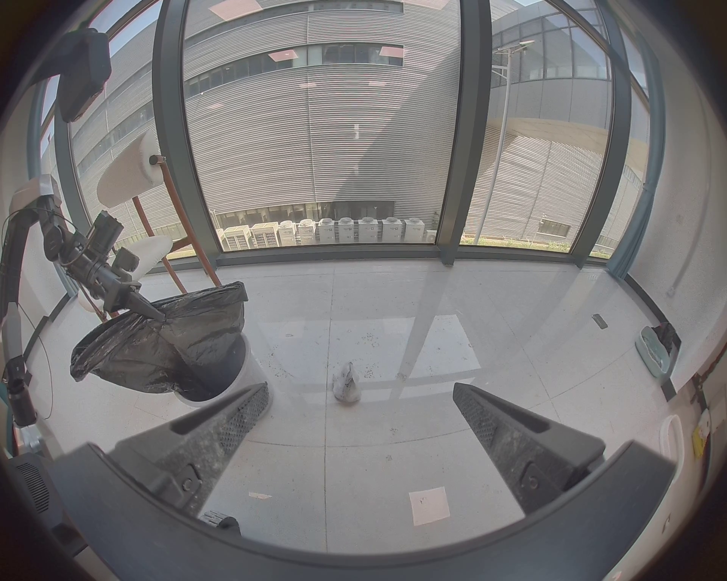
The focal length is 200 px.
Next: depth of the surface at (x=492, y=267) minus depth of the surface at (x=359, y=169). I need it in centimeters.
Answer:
Approximately 18.8 centimeters
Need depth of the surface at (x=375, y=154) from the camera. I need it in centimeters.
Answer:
Approximately 85.6 centimeters
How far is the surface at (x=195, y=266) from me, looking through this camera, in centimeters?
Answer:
Approximately 106.6 centimeters
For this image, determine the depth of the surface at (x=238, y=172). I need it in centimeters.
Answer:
Approximately 83.9 centimeters
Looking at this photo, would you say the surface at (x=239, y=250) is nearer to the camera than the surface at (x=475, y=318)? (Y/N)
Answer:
N
